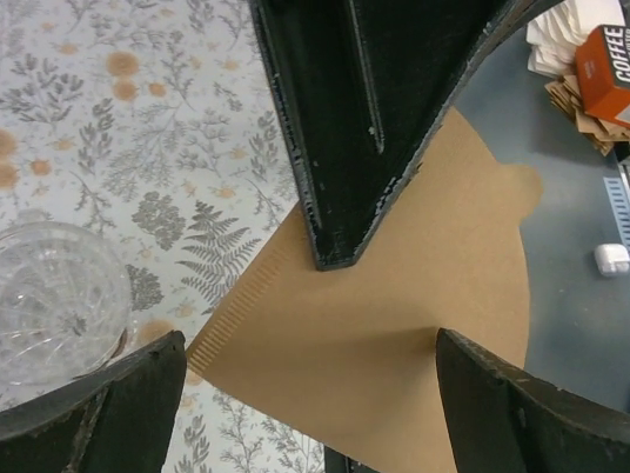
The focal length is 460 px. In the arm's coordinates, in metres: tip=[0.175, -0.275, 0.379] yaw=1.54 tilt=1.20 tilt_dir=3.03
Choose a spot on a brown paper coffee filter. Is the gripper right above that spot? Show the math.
Brown paper coffee filter: pixel (327, 352)
Going straight down, the gripper lands at: (308, 344)
Offset right in the image ≈ 0.006 m
Offset up in the image ≈ -0.004 m
Image right, in the arm's axes = (cos(yaw), sin(yaw)) = (cos(1.54), sin(1.54)) = (0.031, 1.000)
Image up, in the arm's axes = (-sin(yaw), cos(yaw)) = (-1.000, 0.031)
Move = offset right * image right + offset up * image up = 0.006 * (0.031, 1.000) + (-0.004) * (-1.000, 0.031) = (0.004, 0.006) m
New position = tip + move = (0.175, -0.275) + (0.004, 0.006) = (0.179, -0.269) m
Distance to move = sqrt(0.004^2 + 0.006^2) = 0.007 m
Lined up (within 0.02 m)? 0.007 < 0.02, so yes
